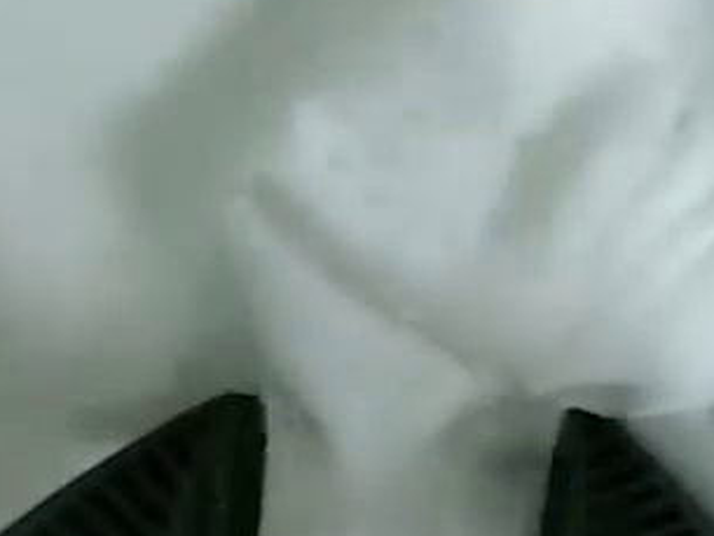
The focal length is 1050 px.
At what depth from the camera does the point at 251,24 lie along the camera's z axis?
0.429ft

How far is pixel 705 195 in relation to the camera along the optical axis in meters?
0.14

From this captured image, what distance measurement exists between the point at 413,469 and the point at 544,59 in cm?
5.9

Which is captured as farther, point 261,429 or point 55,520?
point 261,429

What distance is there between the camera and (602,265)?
0.14 meters

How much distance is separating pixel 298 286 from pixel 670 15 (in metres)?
0.06

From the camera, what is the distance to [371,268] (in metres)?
0.14

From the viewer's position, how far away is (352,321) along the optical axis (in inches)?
5.66

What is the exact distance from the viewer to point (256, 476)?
0.15m

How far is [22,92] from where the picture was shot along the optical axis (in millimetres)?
120

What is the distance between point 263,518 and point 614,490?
5.1 centimetres

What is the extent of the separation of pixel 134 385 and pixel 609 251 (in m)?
0.07

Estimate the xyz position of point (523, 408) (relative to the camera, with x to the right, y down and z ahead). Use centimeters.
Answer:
(2.3, 2.0, 14.9)

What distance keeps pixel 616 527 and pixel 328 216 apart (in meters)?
0.05

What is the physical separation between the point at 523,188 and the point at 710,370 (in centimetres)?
3.6

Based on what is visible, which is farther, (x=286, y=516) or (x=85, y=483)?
(x=286, y=516)

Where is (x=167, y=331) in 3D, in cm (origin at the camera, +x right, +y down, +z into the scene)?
(-2.4, 0.8, 13.2)

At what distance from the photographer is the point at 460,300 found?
14.4 centimetres

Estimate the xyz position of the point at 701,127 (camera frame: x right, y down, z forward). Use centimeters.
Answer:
(4.5, -1.8, 13.9)

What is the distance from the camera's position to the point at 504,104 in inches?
5.44
